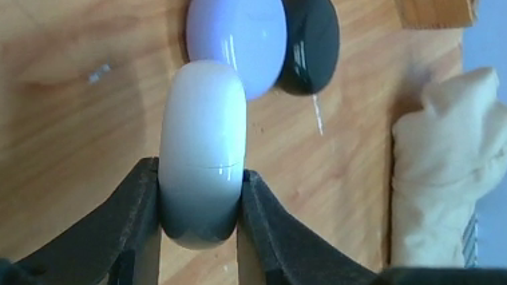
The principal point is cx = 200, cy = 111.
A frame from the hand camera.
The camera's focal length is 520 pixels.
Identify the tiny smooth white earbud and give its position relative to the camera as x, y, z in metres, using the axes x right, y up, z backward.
[0.000, -0.006, -0.116]
